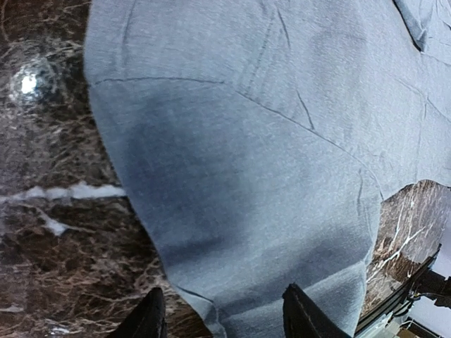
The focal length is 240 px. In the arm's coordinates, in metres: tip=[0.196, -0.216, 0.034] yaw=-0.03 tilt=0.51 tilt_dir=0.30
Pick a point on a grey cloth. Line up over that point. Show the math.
Grey cloth: pixel (262, 123)
Where the gripper would land: (204, 271)
Offset right in the image ≈ 0.032 m
Offset up in the image ≈ 0.069 m
Image right, in the arm's axes = (cos(yaw), sin(yaw)) = (cos(-0.03), sin(-0.03)) = (1.000, -0.030)
Image up, in the arm's axes = (-sin(yaw), cos(yaw)) = (0.030, 1.000)
Move = offset right × image right + offset up × image up = 0.032 × (1.000, -0.030) + 0.069 × (0.030, 1.000) = (0.034, 0.068) m
New position = tip + move = (0.196, -0.216) + (0.034, 0.068) = (0.230, -0.148) m
Distance to move = √(0.034² + 0.068²) = 0.076 m
Already lined up (within 0.02 m)? 0.076 ≥ 0.02, so no
